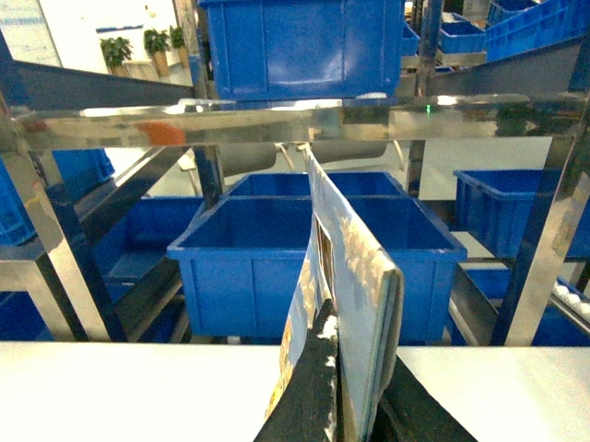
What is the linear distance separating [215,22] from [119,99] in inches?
9.16

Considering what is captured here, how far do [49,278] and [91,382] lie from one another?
16.6cm

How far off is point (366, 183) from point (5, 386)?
3.182 feet

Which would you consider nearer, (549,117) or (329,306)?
(329,306)

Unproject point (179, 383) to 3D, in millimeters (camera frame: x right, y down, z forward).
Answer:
(-172, 214, 512)

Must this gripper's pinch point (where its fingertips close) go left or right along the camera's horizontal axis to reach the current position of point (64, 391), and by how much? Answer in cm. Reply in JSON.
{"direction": "left", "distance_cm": 33.5}

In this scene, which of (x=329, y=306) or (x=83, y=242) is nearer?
(x=329, y=306)

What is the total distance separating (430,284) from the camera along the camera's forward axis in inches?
22.99

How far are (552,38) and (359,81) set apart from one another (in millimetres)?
393

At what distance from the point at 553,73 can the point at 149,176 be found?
0.774m

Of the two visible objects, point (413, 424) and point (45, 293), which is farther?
point (45, 293)

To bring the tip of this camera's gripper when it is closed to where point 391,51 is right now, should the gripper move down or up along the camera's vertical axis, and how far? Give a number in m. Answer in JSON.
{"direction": "up", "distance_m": 0.325}

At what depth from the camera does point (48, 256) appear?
1.793ft

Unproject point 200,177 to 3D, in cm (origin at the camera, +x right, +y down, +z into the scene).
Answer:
(-34.3, -17.4, 123.8)

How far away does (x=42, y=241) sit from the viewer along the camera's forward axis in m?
0.498

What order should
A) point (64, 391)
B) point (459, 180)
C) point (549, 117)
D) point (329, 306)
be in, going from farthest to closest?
point (459, 180)
point (64, 391)
point (549, 117)
point (329, 306)

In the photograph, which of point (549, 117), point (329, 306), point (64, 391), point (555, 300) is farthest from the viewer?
point (555, 300)

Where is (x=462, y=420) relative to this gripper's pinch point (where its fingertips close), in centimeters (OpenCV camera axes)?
(18.4, 21.1, 34.9)

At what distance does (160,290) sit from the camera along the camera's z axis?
2.740 feet

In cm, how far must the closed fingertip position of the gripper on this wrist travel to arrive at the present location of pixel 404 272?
50.3

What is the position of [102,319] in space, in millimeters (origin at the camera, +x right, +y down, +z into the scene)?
(-313, 142, 578)

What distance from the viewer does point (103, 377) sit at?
1.719 feet

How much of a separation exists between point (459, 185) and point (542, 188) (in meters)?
0.745

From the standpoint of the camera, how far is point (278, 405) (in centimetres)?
6.4

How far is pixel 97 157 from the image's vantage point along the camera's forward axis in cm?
77.9

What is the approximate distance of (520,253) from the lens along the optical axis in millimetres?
496

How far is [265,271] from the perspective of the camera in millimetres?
597
